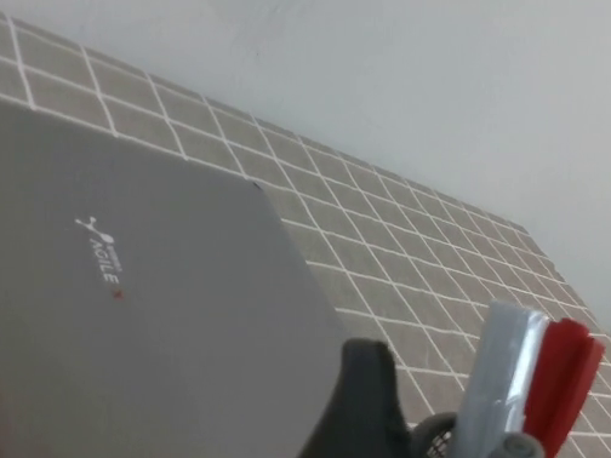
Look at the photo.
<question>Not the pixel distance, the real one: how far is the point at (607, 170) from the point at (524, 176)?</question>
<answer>~11.8 cm</answer>
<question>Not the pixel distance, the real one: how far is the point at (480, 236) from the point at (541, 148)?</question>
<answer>~11.6 cm</answer>
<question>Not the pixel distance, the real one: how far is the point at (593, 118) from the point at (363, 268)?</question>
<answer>~38.2 cm</answer>
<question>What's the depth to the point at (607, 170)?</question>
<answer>~82.1 cm</answer>
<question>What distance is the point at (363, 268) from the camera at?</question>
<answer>~49.3 cm</answer>
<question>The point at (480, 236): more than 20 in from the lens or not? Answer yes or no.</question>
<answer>yes</answer>
